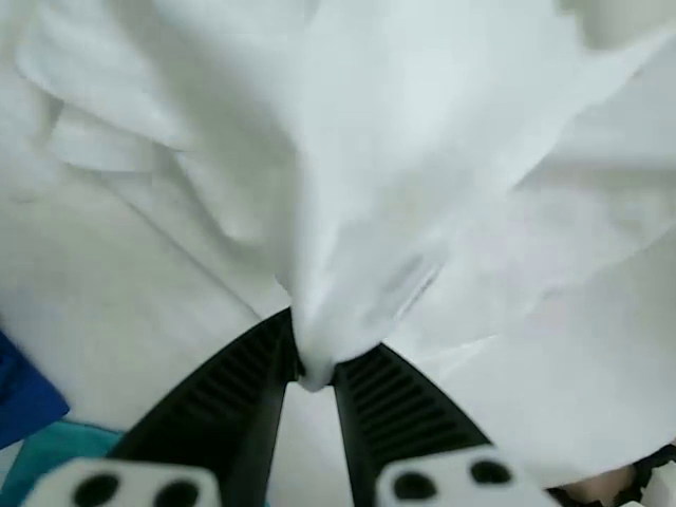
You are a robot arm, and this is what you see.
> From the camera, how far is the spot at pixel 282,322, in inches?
4.8 in
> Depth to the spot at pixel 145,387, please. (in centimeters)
18.7 cm
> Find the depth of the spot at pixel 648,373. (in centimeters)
19.6 cm
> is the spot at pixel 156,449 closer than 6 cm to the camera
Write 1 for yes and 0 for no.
0
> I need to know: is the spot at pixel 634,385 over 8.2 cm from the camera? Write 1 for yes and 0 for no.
1
